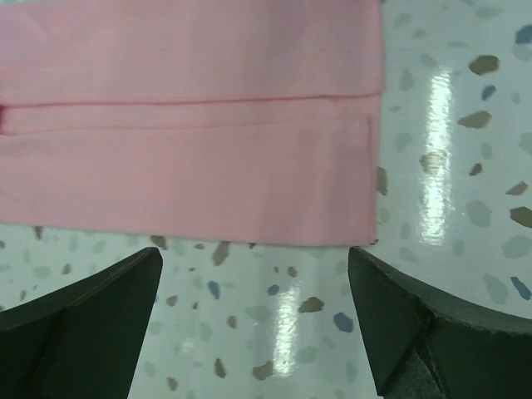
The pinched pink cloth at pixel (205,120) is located 16.9 centimetres from the end effector's fingertips.
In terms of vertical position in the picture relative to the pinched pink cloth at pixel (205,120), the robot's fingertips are further down.
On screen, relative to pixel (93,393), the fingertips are higher.
